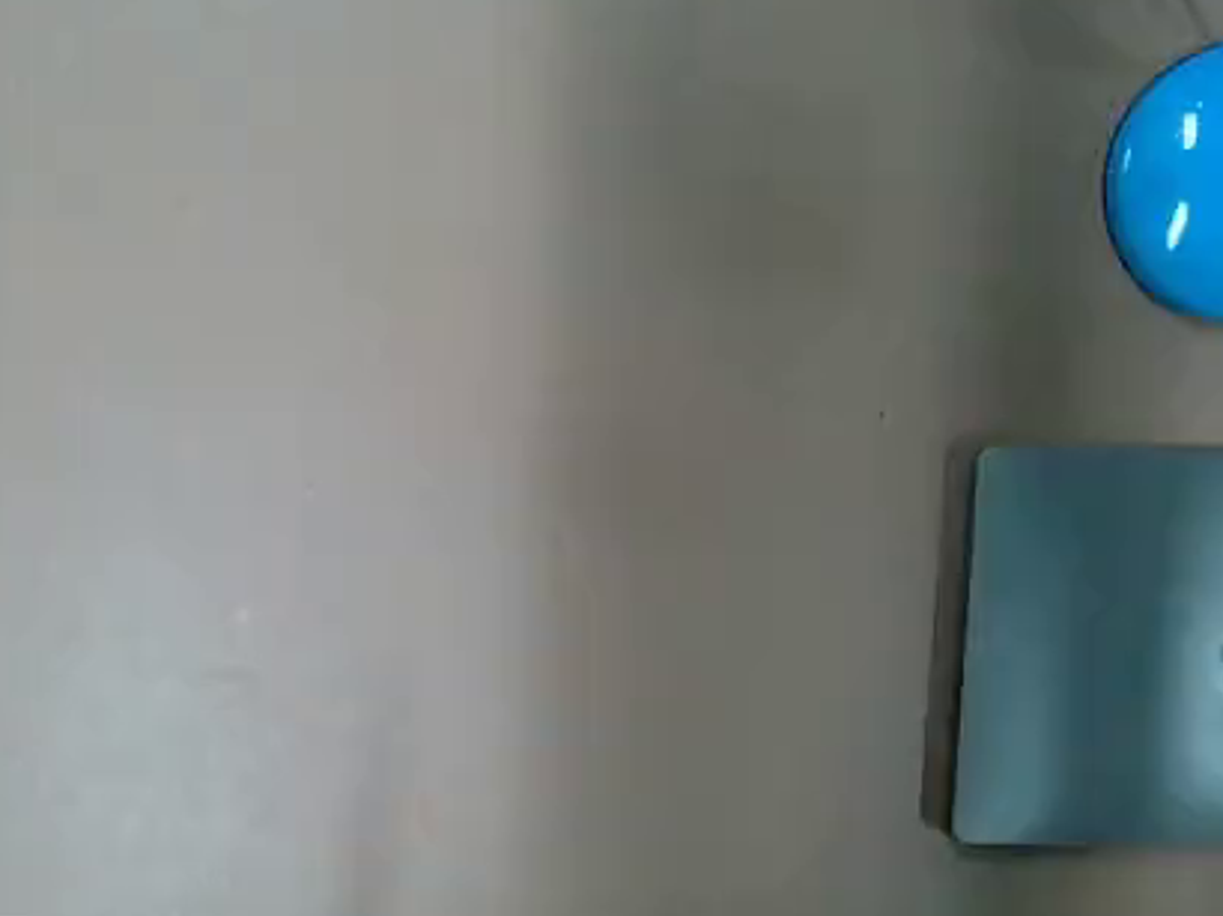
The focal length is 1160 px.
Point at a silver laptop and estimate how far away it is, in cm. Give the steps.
Position in the image: (1176, 628)
Edges: (1170, 841), (1174, 451)
Size in the image = sqrt((1174 - 1170)**2 + (841 - 451)**2) = 390 px
Actual size ~ 21.0 cm
Depth = focal length * actual size / size in the image = 1160 * 21.0 / 390 = 62.5 cm
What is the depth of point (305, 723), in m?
0.61
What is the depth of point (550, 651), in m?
0.61
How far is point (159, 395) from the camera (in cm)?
59.1
